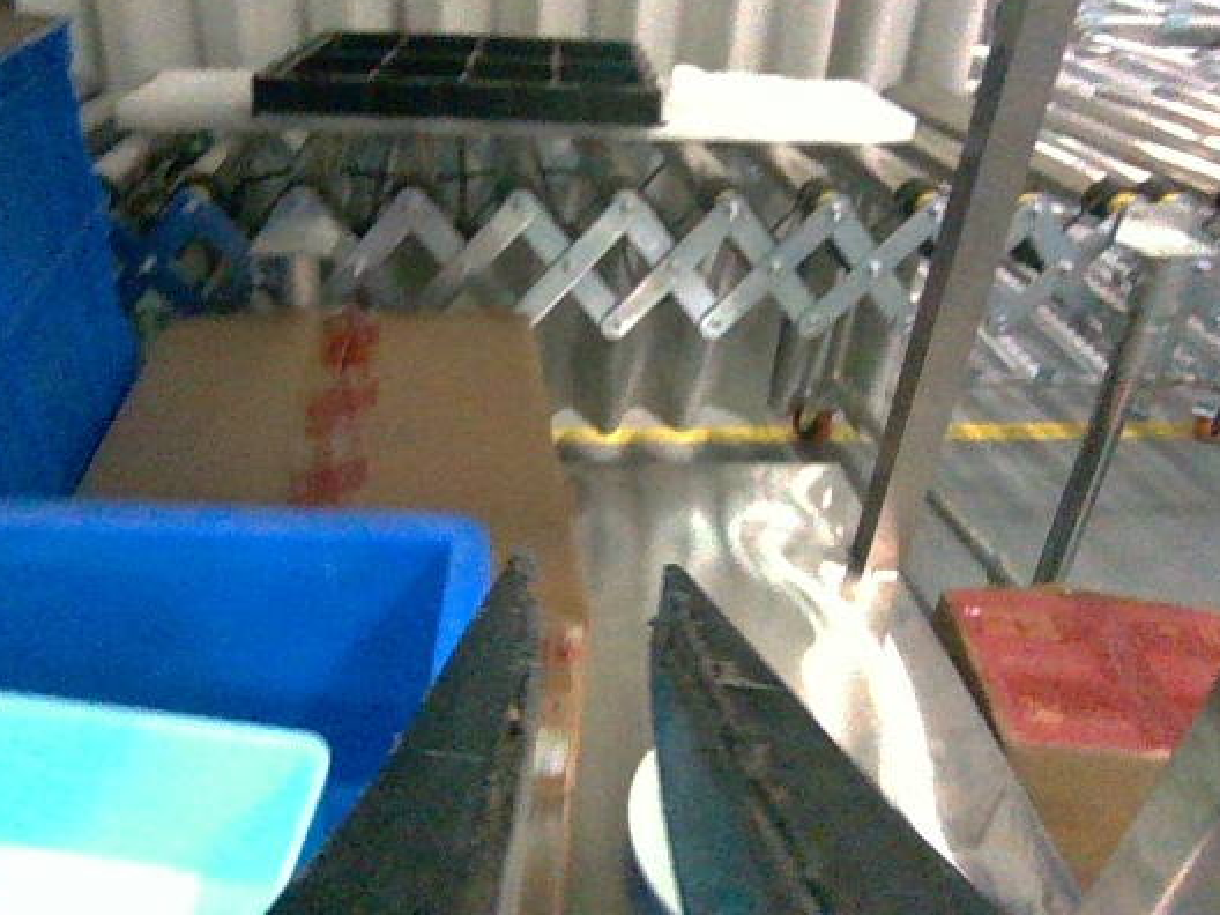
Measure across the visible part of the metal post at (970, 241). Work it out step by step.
Real size ~ 5.1 cm
Edge pixels: (940, 232), (1004, 252)
Size in the image = sqrt((1004 - 940)**2 + (252 - 232)**2) = 67 px
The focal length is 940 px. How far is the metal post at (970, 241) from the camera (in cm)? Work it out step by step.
Depth = focal length * real size / size in the image = 940 * 5.1 / 67 = 71.6 cm
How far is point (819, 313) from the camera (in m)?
1.039
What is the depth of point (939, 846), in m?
0.662
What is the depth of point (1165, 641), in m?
0.922
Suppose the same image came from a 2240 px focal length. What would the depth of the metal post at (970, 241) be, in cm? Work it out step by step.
Depth = focal length * real size / size in the image = 2240 * 5.1 / 67 = 170.5 cm
